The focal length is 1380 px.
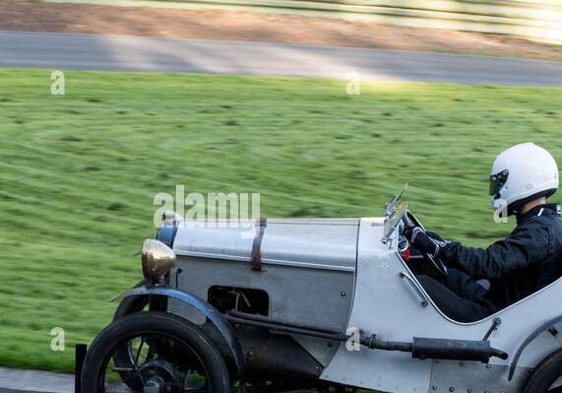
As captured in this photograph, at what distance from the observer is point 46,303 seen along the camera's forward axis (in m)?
9.42

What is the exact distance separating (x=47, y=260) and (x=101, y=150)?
334 centimetres

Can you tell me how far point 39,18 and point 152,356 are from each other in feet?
53.6

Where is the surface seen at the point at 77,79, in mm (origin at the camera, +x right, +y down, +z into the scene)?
(-2569, -1477, 17330)

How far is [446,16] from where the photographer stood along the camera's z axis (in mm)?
25054

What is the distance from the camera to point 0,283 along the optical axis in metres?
9.79

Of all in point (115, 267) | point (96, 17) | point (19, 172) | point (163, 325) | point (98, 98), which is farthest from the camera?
point (96, 17)

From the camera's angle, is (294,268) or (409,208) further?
(409,208)

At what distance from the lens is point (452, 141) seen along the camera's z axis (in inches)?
600

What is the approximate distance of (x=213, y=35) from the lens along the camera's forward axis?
22.3m

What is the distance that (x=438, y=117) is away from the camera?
16590 mm

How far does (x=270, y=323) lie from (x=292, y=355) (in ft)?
0.70

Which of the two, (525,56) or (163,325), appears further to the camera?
(525,56)

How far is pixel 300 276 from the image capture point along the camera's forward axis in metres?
6.93

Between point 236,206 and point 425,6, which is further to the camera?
point 425,6

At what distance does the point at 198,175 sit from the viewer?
1294 centimetres

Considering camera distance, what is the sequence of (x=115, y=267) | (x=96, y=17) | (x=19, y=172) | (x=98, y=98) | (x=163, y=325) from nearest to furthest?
1. (x=163, y=325)
2. (x=115, y=267)
3. (x=19, y=172)
4. (x=98, y=98)
5. (x=96, y=17)

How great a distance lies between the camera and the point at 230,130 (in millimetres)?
14922

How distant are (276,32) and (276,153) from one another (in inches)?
366

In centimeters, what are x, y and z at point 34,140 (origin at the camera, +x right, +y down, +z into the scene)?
(-247, -56, 1375)

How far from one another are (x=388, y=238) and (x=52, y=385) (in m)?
2.27

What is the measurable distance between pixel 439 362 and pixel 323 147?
7.62 meters

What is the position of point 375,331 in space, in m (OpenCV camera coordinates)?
(0.47, 0.67, 6.87)
